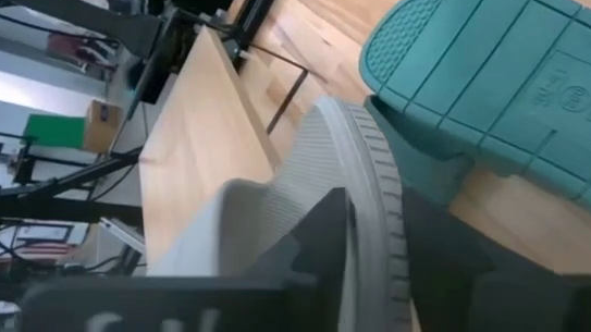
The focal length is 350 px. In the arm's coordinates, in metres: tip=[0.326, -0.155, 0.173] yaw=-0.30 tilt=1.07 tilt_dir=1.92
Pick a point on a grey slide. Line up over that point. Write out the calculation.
Grey slide: at (341, 158)
Going straight down, the gripper lands at: (568, 245)
Gap right in the picture ≈ 0.000 m
Gap up in the picture ≈ 0.009 m
Picture right, in the arm's axes = (cos(yaw), sin(yaw)) = (cos(-0.30), sin(-0.30)) = (0.955, -0.296)
Picture up, in the arm's axes = (-sin(yaw), cos(yaw)) = (0.296, 0.955)
Move = gap right × picture right + gap up × picture up = 0.000 × (0.955, -0.296) + 0.009 × (0.296, 0.955) = (0.003, 0.009) m
Goal = tip + move = (0.326, -0.155) + (0.003, 0.009) = (0.329, -0.146) m
Length of the move = √(0.003² + 0.009²) = 0.009 m
Lined up already (within 0.02 m)? 0.009 < 0.02, so yes
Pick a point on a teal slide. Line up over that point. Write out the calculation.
Teal slide: at (554, 88)
Going straight down, the gripper lands at: (568, 245)
Gap right in the picture ≈ 0.031 m (measured in the arm's xy plane; from this camera angle, the point appears left of the landing spot)
Gap up in the picture ≈ 0.071 m
Picture right, in the arm's axes = (cos(yaw), sin(yaw)) = (cos(-0.30), sin(-0.30)) = (0.955, -0.296)
Picture up, in the arm's axes = (-sin(yaw), cos(yaw)) = (0.296, 0.955)
Move = gap right × picture right + gap up × picture up = 0.031 × (0.955, -0.296) + 0.071 × (0.296, 0.955) = (0.051, 0.059) m
Goal = tip + move = (0.326, -0.155) + (0.051, 0.059) = (0.377, -0.096) m
Length of the move = √(0.051² + 0.059²) = 0.078 m
Lined up already (within 0.02 m)? 0.078 ≥ 0.02, so no
